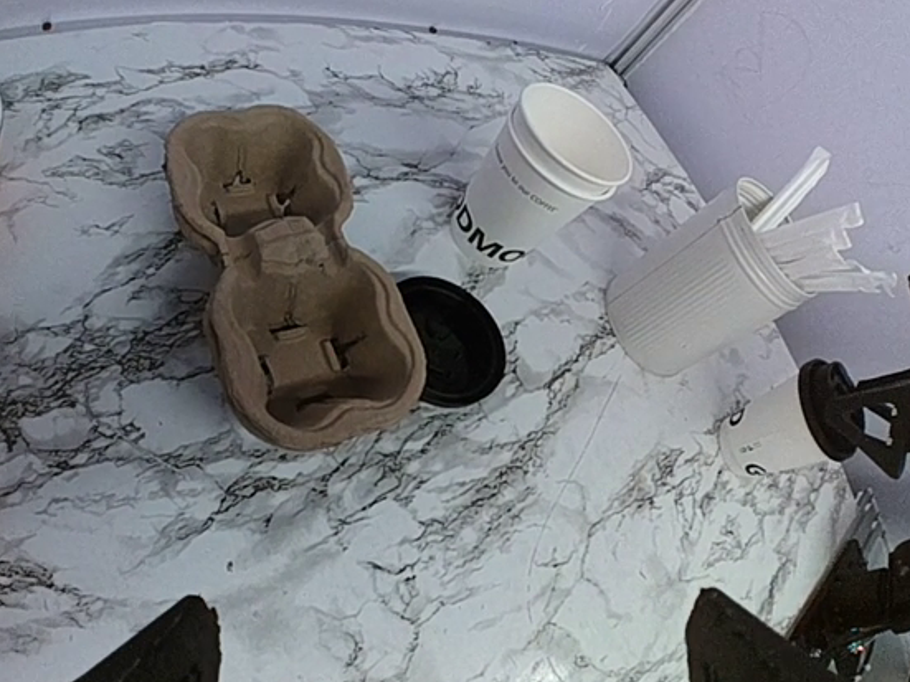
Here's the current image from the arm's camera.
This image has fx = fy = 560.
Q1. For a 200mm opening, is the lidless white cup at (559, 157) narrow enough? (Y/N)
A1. Y

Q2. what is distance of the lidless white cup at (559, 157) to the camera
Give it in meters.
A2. 0.31m

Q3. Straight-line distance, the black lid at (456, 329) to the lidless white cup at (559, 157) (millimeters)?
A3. 134mm

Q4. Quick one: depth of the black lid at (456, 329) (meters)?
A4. 0.38m

